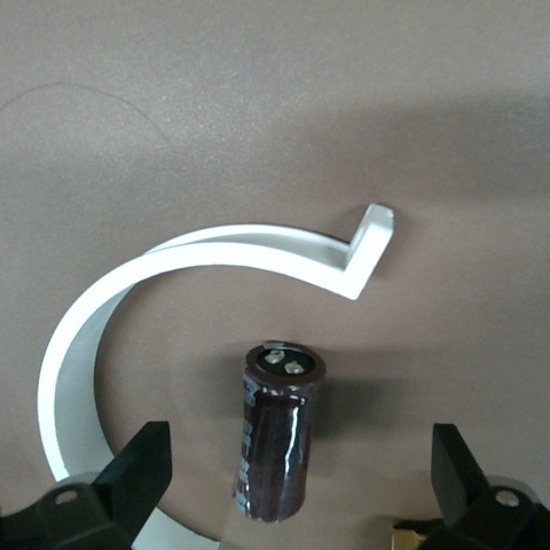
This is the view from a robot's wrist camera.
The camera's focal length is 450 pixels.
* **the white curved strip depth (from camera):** 14 cm
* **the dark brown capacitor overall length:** 7 cm
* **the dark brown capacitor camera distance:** 15 cm
